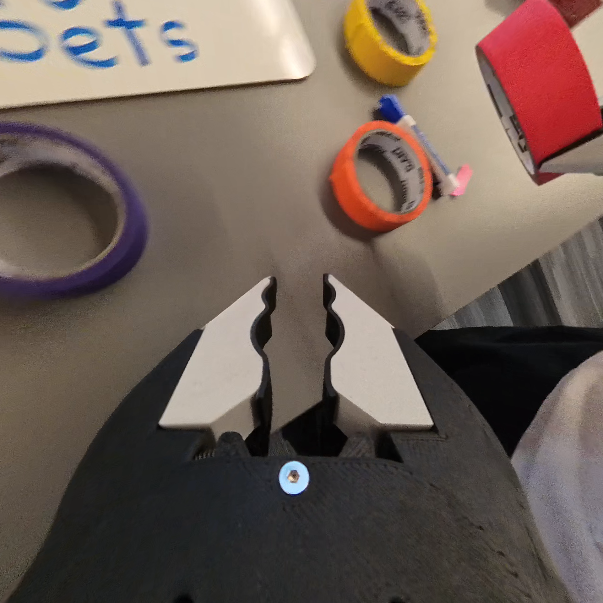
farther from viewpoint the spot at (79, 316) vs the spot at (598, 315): The spot at (598, 315).
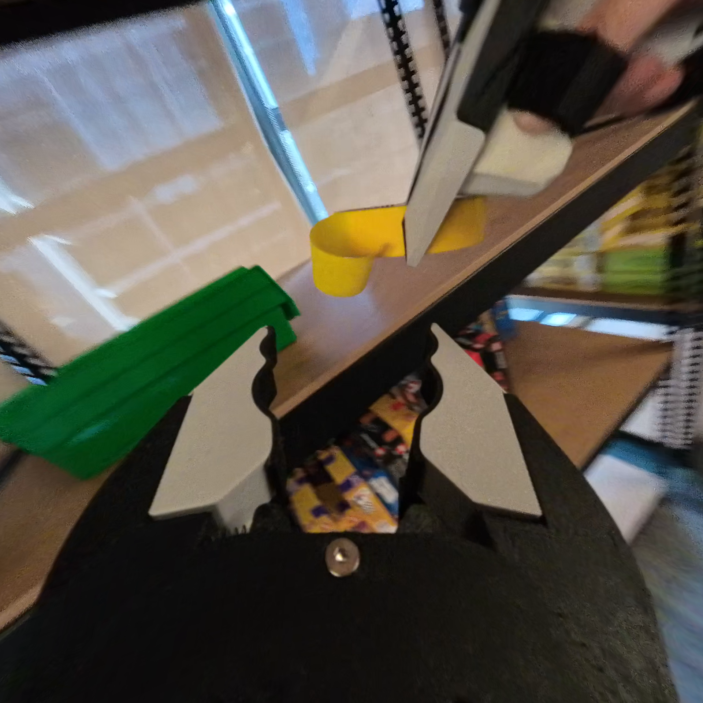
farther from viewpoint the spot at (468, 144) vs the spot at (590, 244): The spot at (590, 244).
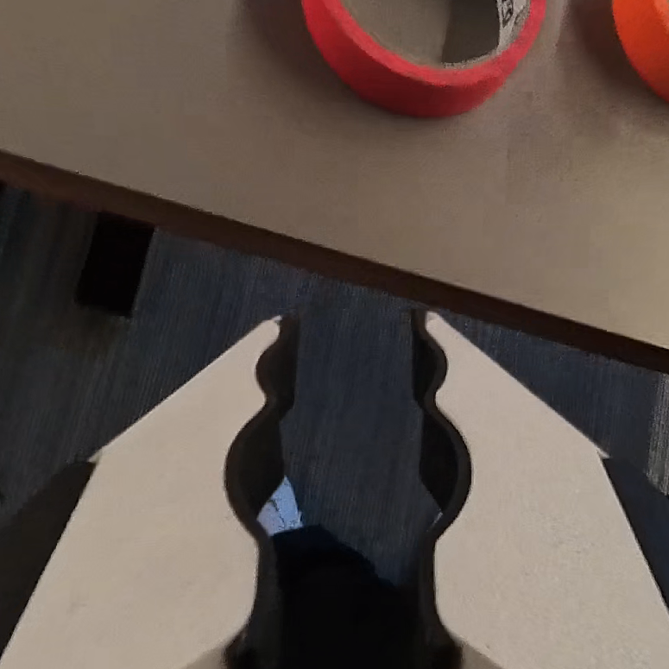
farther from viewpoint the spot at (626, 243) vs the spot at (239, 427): The spot at (626, 243).
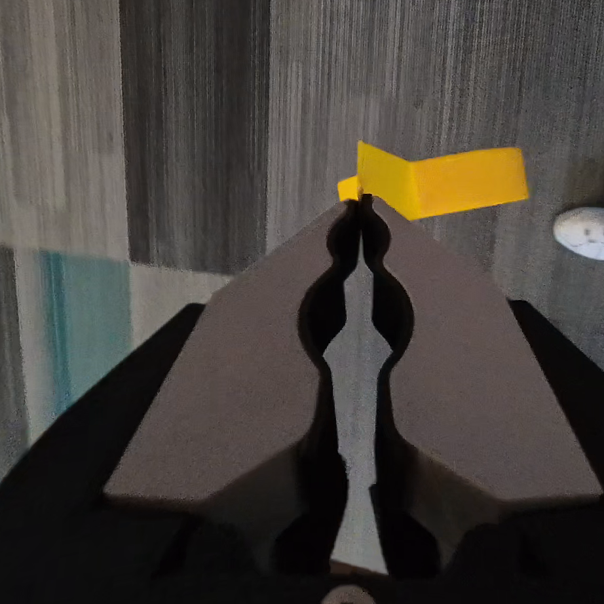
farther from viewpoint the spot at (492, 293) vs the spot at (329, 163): The spot at (329, 163).
